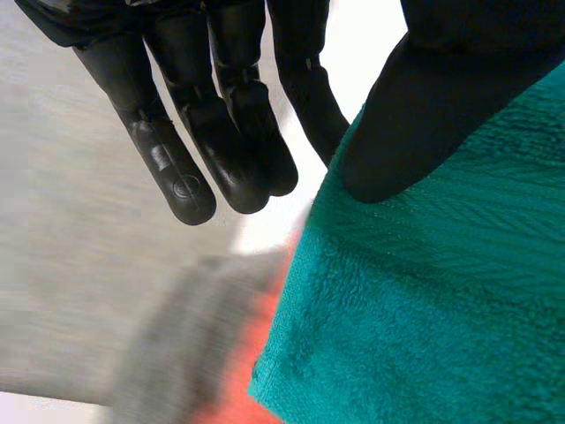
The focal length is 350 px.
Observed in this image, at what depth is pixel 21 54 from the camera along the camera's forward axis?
1.630ft

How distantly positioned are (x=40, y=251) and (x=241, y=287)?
0.410 metres

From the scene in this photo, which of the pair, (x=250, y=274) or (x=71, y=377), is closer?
(x=250, y=274)

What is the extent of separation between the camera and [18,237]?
0.519 m

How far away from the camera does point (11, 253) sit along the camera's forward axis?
0.518 meters

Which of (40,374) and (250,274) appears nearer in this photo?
(250,274)

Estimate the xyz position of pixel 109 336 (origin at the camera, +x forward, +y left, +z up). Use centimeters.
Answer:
(58.2, 29.4, -20.5)

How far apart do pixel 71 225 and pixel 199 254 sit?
0.678 feet

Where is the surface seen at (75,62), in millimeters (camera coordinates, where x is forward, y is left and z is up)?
(522, 316, 232)

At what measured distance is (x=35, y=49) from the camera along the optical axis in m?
0.502

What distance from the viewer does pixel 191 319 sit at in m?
0.334

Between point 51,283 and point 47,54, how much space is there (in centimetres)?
34.9

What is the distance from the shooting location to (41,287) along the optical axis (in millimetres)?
537

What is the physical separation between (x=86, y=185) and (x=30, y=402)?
0.341 m

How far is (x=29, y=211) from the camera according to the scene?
1.707ft

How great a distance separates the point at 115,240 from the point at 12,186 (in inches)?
6.36

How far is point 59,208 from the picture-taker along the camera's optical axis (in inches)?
21.04

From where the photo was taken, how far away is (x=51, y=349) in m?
0.552

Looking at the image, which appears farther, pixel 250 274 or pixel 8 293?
pixel 8 293

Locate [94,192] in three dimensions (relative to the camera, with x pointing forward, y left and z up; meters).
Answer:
(0.550, 0.302, 0.036)

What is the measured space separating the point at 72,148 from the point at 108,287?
9.04 inches
